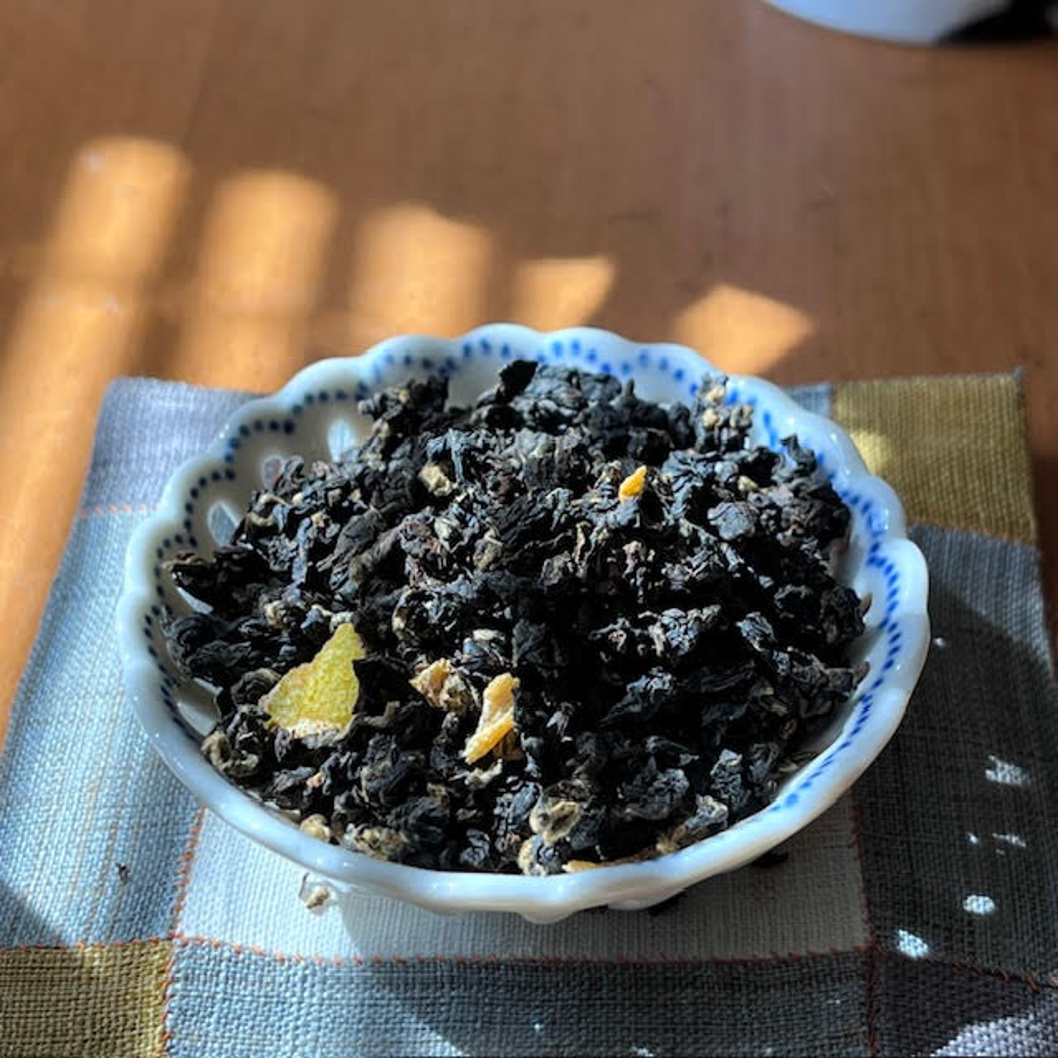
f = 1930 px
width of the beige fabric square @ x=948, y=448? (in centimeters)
Approximately 2.7 centimeters.
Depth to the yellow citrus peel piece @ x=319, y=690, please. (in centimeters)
About 24.3 centimeters from the camera.
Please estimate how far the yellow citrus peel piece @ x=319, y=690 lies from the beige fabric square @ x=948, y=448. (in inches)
My estimate is 4.9 inches.
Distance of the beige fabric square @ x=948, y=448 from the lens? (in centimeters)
Looks like 31.7 centimeters.
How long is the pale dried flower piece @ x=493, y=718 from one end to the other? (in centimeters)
1.2 centimeters.
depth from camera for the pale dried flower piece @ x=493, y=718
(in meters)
The pale dried flower piece @ x=493, y=718 sits about 0.236 meters away.
